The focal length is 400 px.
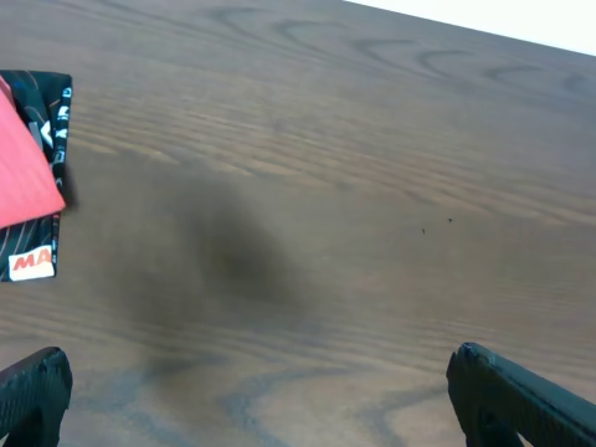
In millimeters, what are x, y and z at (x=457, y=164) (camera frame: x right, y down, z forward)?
(185, -69, 489)

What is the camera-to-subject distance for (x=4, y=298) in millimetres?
291

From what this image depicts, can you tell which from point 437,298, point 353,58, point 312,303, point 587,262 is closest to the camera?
point 312,303

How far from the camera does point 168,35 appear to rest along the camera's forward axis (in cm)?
47.9

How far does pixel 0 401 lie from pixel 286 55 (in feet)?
1.676

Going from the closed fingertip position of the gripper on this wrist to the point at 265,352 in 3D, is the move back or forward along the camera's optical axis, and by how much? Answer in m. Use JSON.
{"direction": "forward", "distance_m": 0.231}

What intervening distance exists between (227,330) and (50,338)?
5.33 inches

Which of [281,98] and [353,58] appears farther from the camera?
[353,58]

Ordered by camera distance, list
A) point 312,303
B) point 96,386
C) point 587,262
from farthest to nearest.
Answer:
point 587,262 → point 312,303 → point 96,386

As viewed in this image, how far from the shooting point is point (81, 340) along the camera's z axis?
0.293 m

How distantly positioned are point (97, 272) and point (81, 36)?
11.75 inches

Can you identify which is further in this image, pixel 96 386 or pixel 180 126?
pixel 180 126

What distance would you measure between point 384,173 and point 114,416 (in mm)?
346

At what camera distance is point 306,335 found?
1.120 ft

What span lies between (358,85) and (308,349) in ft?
1.115

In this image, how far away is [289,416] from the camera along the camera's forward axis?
1.007ft

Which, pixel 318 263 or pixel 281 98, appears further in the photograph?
pixel 281 98

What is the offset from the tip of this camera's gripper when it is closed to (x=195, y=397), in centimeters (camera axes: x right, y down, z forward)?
(-6.7, 9.7, 20.1)

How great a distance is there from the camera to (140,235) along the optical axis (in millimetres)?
346

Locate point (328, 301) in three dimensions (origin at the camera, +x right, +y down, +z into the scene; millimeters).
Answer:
(26, 69, 362)

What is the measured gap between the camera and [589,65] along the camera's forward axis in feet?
2.205

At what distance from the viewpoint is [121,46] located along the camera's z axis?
0.452 m

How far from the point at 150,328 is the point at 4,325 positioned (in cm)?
10.8

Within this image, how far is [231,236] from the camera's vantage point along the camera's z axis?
0.369 meters

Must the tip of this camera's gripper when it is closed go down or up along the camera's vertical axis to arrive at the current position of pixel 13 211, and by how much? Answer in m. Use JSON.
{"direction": "up", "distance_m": 0.043}

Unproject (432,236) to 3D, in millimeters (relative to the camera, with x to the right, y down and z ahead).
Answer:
(137, 13, 427)

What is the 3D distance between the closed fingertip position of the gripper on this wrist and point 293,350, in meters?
0.249
